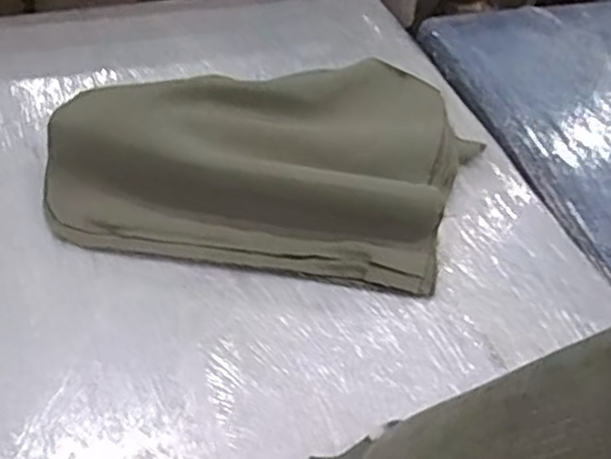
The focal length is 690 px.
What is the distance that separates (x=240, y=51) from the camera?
1.083 m

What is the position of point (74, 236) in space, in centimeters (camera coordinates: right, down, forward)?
(-26.9, 0.8, 79.2)

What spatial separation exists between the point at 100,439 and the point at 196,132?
0.370m

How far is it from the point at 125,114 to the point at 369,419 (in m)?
0.454

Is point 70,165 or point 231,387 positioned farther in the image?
point 70,165

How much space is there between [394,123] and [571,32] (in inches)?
18.18

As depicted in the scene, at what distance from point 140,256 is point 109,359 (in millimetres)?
141

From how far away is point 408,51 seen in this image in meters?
1.145

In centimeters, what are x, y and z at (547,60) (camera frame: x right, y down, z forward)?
(38.1, -26.5, 110.9)

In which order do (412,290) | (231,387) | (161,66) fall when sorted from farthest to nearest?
1. (161,66)
2. (412,290)
3. (231,387)

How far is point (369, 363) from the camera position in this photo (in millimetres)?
709

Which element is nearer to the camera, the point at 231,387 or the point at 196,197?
the point at 231,387

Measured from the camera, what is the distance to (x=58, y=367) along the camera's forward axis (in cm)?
67.6

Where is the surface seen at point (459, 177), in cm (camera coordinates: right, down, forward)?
(19.9, -6.7, 90.3)

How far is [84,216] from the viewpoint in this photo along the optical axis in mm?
795

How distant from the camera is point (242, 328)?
0.726m

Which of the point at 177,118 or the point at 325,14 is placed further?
the point at 325,14

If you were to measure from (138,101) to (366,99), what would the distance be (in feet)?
0.980

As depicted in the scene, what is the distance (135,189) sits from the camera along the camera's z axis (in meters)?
0.812

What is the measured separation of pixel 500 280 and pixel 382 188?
0.560 feet

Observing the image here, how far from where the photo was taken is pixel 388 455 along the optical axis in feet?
1.839

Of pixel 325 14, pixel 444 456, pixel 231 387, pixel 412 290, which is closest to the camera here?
pixel 444 456

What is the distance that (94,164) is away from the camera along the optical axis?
0.811 meters
